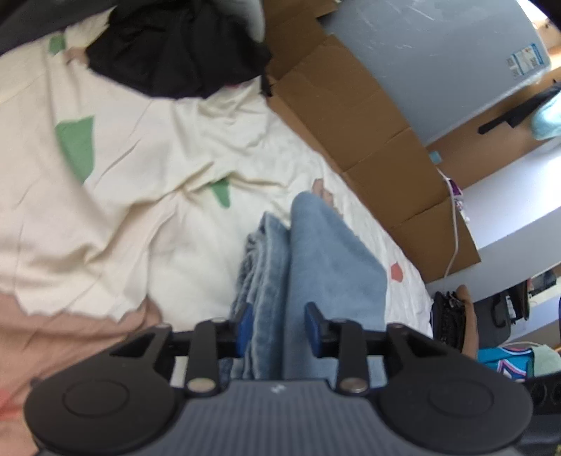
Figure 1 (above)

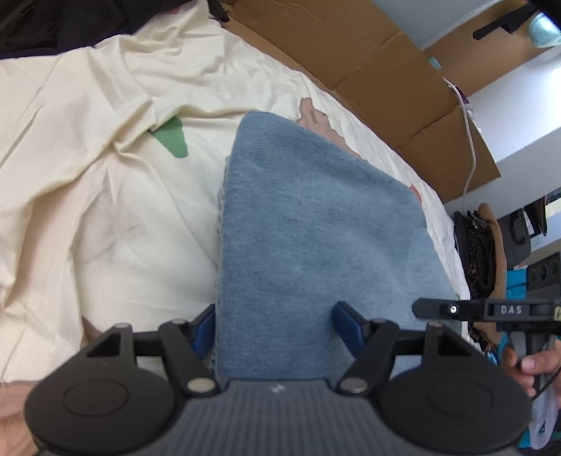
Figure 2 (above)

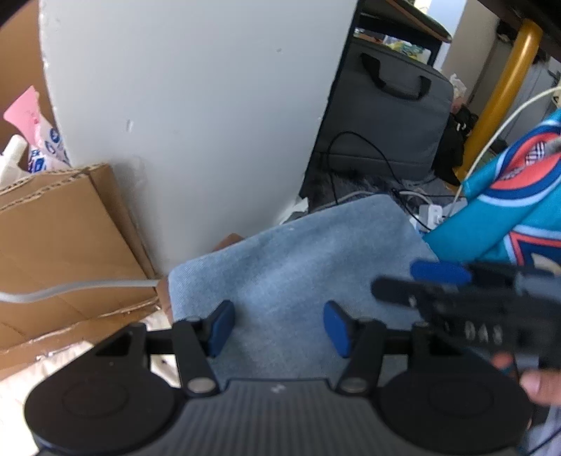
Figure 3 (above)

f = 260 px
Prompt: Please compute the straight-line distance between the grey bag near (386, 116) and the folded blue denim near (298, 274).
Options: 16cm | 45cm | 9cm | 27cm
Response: 45cm

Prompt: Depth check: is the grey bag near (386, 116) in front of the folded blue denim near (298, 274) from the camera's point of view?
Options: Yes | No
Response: No

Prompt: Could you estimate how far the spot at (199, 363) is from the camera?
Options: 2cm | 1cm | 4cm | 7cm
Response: 7cm

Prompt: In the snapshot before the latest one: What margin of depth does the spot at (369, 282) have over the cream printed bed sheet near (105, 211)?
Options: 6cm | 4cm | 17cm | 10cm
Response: 4cm

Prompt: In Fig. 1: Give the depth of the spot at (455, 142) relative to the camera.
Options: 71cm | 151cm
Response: 71cm

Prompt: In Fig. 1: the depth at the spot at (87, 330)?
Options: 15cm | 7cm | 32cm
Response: 15cm

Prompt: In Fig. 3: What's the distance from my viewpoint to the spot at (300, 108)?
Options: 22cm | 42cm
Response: 22cm

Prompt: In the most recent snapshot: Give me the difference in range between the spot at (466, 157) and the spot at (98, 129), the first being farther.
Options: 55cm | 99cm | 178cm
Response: 55cm

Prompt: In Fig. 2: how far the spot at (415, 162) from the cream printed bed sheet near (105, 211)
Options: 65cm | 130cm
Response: 65cm

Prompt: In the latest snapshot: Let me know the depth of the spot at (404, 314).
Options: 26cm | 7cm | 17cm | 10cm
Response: 17cm

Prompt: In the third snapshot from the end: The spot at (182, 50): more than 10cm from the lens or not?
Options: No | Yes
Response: Yes

